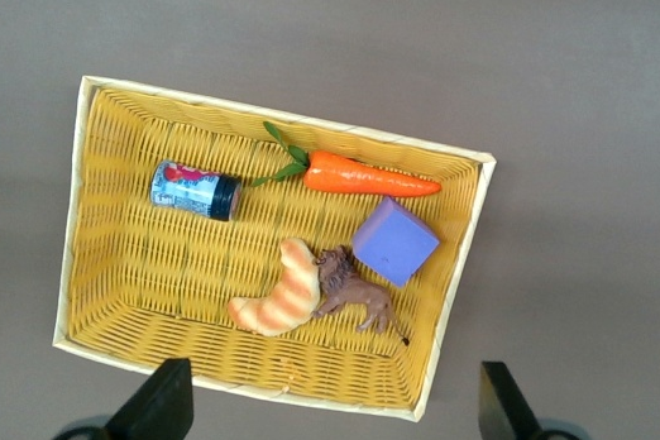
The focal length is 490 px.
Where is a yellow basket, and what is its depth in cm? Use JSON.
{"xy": [152, 273], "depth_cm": 54.5}
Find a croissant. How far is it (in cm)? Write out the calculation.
Pixel: (273, 315)
Edge pixels: (251, 331), (314, 258)
Apparent size = sqrt((314 - 251)^2 + (331 - 258)^2) = 96 px
Physical size: about 10.6 cm
Depth = focal length * physical size / apparent size = 490 * 10.6 / 96 = 54.1 cm
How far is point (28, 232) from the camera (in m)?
0.534
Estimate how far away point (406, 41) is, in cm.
51.1
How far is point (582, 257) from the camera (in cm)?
56.0
